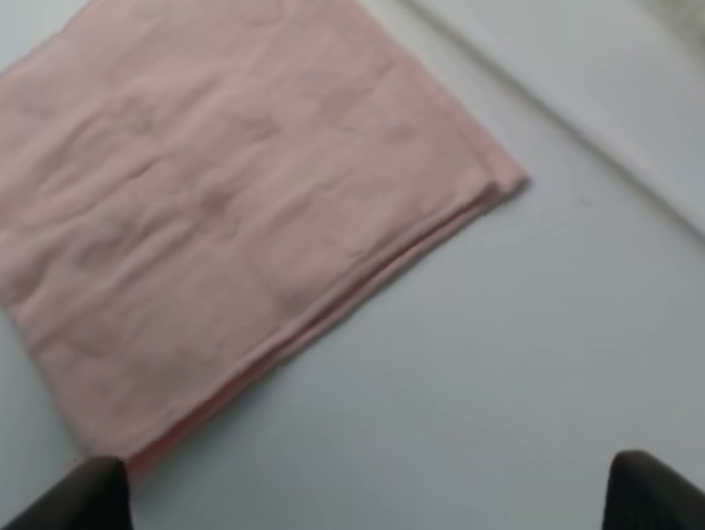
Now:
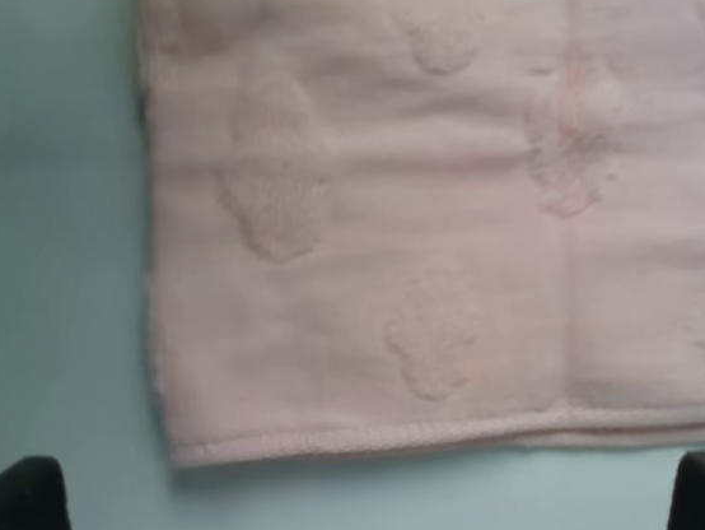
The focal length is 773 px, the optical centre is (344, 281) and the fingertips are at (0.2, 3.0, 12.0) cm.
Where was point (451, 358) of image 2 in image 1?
[211, 334]
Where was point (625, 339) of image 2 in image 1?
[293, 265]
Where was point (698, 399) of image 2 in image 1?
[345, 269]
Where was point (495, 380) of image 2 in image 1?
[243, 330]
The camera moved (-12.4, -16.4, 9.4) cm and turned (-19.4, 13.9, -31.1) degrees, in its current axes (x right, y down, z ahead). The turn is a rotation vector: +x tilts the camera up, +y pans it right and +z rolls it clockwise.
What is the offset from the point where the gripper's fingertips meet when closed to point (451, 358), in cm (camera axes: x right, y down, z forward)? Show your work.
Same point in image 1: (211, 334)
Lens distortion: small
Without the rotation = (211, 334) rotated by (19.4, -13.9, 31.1) degrees = (67, -71)
Shift in y = -71 - 358 = -429 px
Pixels from centre = -71 - 281 = -352 px
Depth = (focal length × move down - pixels from centre × move ahead) / shift = (773 × (-16.4) - (-352) × 9.4) / (-429) = (-12677.2 - (-3308.8)) / (-429) = -9368.4 / (-429) = 21.8 cm
Right of the camera = (x - centre x) × depth / focal length = (451 - 344) × 21.8 / 773 = 3.0 cm
Down from the camera = (y - centre y) × depth / focal length = (358 - 281) × 21.8 / 773 = 2.2 cm
Offset = (right, down, depth) - fingertips = (3.0, 2.2, 21.8) - (0.2, 3.0, 12.0) = (2.8, -0.8, 9.8) cm
Between the fingers? no
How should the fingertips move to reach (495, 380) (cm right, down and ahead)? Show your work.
Same point in image 1: (243, 330)
Lens distortion: small
Without the rotation = (243, 330) rotated by (19.4, -13.9, 31.1) degrees = (103, -53)
Shift in y = -53 - 380 = -433 px
Pixels from centre = -53 - 281 = -334 px
Depth = (focal length × move down - pixels from centre × move ahead) / shift = (773 × (-16.4) - (-334) × 9.4) / (-433) = (-12677.2 - (-3139.6)) / (-433) = -9537.6 / (-433) = 22.0 cm
Right of the camera = (x - centre x) × depth / focal length = (495 - 344) × 22.0 / 773 = 4.3 cm
Down from the camera = (y - centre y) × depth / focal length = (380 - 281) × 22.0 / 773 = 2.8 cm
Offset = (right, down, depth) - fingertips = (4.3, 2.8, 22.0) - (0.2, 3.0, 12.0) = (4.1, -0.2, 10.0) cm
Between the fingers? no
